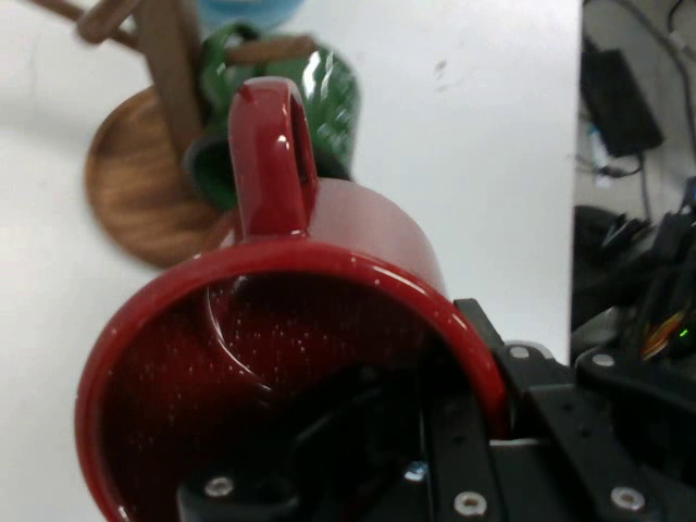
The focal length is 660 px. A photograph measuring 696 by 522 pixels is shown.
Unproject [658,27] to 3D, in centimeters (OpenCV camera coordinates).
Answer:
(58.7, -44.1, 125.8)

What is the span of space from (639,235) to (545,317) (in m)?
0.525

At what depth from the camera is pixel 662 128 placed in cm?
117.8

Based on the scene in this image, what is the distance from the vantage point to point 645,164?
1147 mm

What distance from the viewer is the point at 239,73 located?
11.89 inches

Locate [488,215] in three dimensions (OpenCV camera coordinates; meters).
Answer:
(0.098, -0.031, 0.461)

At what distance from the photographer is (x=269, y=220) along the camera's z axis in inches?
5.31

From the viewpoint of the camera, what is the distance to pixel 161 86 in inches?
12.64

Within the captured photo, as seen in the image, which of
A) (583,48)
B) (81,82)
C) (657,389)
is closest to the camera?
(657,389)

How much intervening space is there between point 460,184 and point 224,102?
213 mm

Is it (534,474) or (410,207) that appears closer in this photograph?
(534,474)

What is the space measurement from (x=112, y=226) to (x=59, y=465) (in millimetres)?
140

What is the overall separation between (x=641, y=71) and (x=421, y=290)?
125.5cm

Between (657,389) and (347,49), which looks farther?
(347,49)

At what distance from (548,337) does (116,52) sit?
354mm

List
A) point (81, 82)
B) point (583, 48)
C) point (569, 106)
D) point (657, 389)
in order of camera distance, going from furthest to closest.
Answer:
1. point (583, 48)
2. point (569, 106)
3. point (81, 82)
4. point (657, 389)

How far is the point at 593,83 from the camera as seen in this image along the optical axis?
3.796 ft

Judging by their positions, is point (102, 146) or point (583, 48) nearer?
point (102, 146)

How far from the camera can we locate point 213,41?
30.4 centimetres

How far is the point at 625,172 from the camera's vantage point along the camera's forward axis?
1.135 m

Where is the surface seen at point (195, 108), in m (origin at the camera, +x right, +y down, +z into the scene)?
(-0.078, -0.077, 0.334)

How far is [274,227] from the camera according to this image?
135 mm

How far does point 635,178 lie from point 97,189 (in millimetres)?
978
